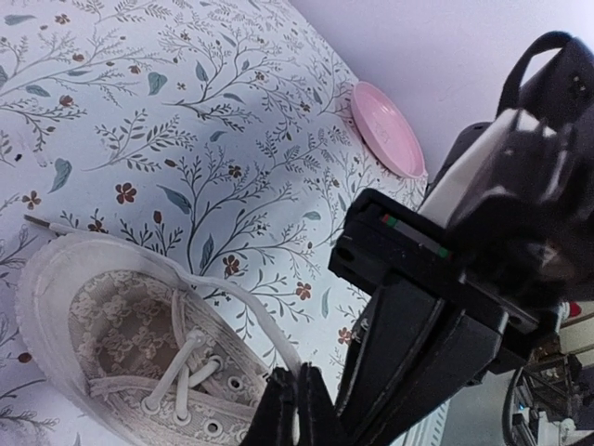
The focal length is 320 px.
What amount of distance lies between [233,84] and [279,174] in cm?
11.9

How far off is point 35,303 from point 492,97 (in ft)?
2.381

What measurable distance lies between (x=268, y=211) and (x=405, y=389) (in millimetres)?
217

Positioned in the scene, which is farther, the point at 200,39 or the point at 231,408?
the point at 200,39

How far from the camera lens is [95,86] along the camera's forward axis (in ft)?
0.694

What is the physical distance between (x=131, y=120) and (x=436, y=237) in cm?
23.5

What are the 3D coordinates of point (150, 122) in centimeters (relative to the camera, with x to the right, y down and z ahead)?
(-12.0, -8.1, 23.8)

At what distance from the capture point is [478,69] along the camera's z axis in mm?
511

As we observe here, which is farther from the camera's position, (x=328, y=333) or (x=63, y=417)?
(x=328, y=333)

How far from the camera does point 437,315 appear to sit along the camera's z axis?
9.3 centimetres

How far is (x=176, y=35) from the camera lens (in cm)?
30.0

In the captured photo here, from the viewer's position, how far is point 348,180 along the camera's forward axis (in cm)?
40.1

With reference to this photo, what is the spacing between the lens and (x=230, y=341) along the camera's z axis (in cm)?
16.3

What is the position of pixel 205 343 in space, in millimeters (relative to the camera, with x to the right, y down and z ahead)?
(-46, 65, 151)

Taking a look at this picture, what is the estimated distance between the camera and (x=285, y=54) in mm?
438

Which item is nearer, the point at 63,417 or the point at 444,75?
the point at 63,417

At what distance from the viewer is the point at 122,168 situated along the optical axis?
0.207m
